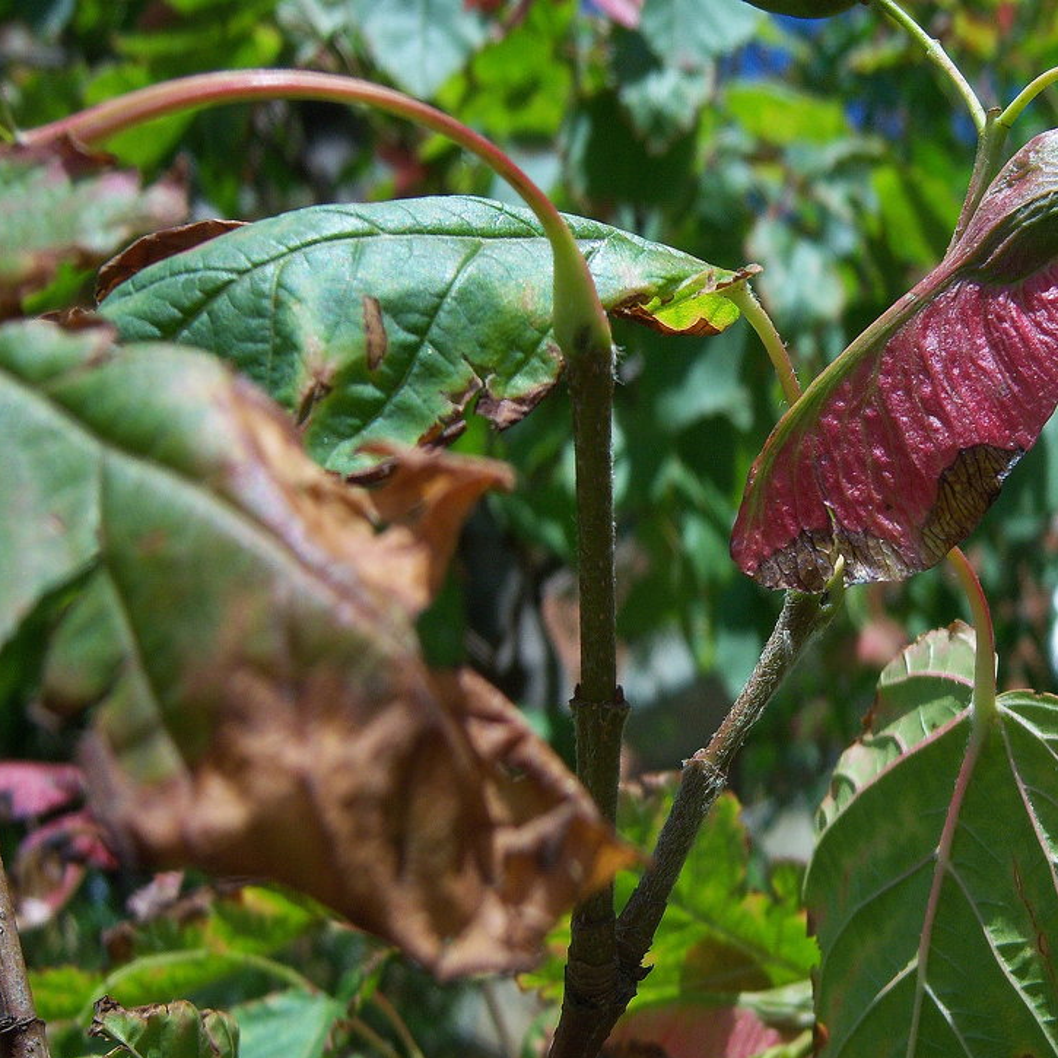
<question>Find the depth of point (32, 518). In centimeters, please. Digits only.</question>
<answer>7.2</answer>
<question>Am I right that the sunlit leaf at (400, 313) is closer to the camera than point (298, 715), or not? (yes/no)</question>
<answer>No.</answer>
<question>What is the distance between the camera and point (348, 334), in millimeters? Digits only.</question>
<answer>95</answer>
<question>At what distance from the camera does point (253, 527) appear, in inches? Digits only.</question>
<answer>2.9</answer>
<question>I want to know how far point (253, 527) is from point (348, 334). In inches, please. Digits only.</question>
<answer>1.0</answer>
